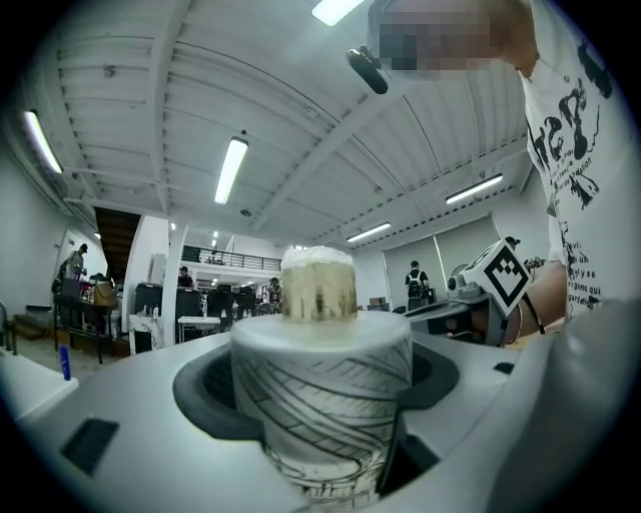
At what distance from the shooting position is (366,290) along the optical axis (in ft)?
18.867

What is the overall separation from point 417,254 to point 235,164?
5465mm

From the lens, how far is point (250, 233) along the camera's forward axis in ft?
11.957

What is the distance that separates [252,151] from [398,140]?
2.055 meters

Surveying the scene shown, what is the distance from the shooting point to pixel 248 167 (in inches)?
79.70

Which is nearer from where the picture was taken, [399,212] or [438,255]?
[399,212]

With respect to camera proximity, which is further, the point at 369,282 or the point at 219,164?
the point at 369,282

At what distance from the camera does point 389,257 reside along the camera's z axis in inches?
211.91

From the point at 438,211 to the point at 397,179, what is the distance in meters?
2.322

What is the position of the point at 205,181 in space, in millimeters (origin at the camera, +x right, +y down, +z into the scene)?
(-1978, -1252, 2090)

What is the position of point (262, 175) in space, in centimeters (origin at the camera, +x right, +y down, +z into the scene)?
(-95.1, -129.4, 223.7)

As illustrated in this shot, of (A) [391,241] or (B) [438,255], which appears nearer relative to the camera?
(B) [438,255]

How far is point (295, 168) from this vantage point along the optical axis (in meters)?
2.181

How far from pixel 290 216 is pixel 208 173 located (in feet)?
6.552

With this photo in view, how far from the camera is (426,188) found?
2.660 metres

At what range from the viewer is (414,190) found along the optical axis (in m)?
2.724

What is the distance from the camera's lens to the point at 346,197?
300.7 centimetres
